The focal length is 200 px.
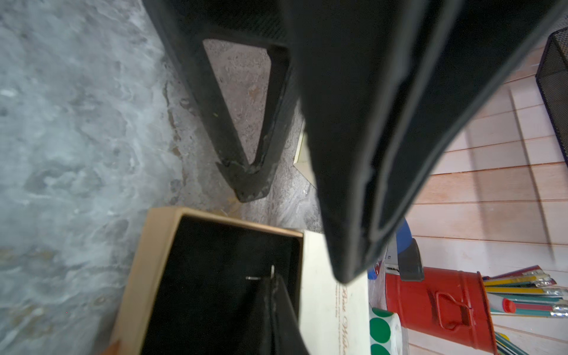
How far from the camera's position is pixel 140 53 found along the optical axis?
0.090 metres

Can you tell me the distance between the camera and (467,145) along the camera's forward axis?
46.1 cm

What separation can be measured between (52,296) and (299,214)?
139 mm

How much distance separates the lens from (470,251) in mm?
411

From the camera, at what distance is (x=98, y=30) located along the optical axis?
0.261ft

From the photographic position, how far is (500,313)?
249 mm

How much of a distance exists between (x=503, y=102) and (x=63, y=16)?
70.7 centimetres

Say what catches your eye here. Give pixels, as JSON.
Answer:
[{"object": "open drawer", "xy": [159, 233]}]

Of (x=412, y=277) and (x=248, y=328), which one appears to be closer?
(x=248, y=328)

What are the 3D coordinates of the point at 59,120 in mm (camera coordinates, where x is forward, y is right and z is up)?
(68, -73, 17)

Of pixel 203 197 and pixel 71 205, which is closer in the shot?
pixel 71 205

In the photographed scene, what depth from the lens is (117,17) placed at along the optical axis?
0.085 m

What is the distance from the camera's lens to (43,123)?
0.213ft

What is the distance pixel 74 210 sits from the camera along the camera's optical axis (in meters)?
0.068

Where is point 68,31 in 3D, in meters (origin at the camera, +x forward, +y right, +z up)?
(0.073, -0.075, 0.049)

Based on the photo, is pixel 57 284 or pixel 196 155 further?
pixel 196 155

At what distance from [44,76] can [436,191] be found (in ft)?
2.036

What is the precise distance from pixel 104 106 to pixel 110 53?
0.022 m
